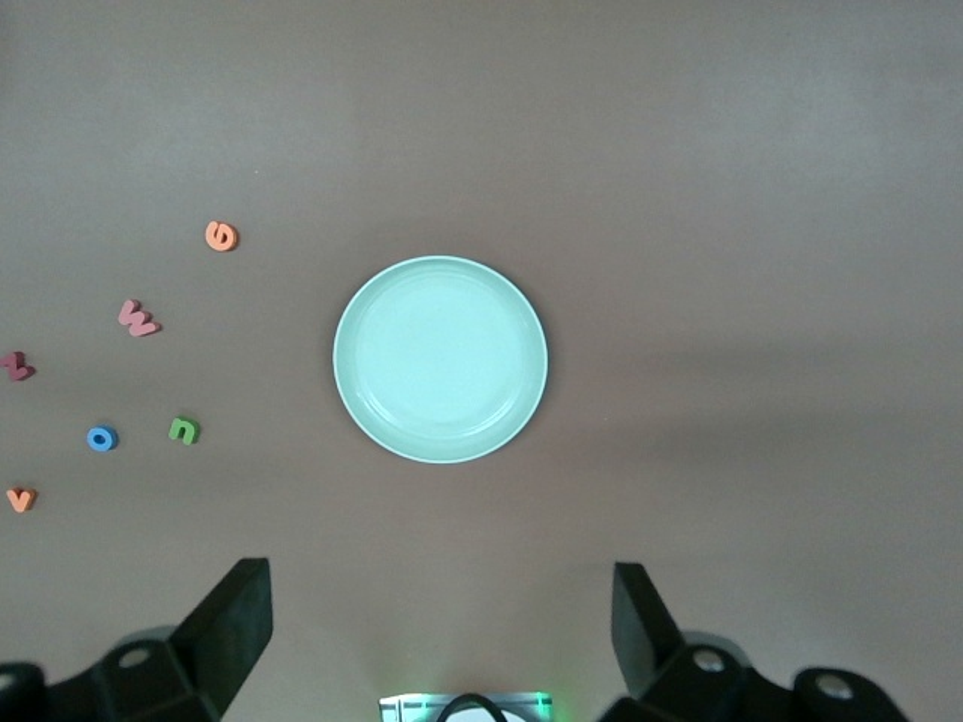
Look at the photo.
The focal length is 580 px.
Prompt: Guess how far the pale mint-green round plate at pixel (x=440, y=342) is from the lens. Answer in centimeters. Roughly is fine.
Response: Close to 56 cm.

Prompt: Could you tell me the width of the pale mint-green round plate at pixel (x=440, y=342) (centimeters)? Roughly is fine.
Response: Approximately 20 cm.

